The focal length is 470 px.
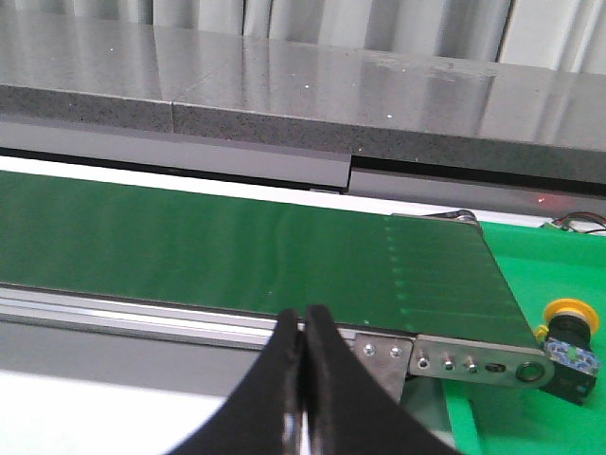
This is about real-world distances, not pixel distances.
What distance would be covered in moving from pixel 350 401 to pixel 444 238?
32.0cm

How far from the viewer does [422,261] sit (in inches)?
13.48

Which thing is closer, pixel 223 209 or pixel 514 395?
pixel 514 395

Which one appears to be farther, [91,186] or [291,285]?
[91,186]

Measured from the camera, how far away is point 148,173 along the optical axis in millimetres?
596

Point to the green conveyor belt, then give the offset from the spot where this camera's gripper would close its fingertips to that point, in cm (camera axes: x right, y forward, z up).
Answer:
(238, 250), offset (-4.7, 21.7, 0.8)

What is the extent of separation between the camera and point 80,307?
282 mm

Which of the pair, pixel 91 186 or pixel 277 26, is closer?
pixel 91 186

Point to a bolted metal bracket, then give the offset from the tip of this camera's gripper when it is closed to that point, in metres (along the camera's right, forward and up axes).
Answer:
(454,358), offset (0.087, 0.156, -0.050)

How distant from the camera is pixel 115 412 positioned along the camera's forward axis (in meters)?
0.292

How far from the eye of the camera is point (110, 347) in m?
0.327

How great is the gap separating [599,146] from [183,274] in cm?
50.9

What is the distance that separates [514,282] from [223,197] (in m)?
0.289

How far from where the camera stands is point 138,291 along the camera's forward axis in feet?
0.937

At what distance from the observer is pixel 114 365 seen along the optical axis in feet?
1.047

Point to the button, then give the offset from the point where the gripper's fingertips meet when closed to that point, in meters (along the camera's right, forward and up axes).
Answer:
(568,344), offset (0.189, 0.220, -0.059)

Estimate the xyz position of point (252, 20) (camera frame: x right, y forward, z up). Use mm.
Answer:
(-106, 1049, 438)

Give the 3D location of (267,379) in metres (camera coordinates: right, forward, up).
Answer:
(-0.006, 0.081, -0.028)

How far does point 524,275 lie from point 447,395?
0.224 meters

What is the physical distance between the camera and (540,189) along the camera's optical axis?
586 mm
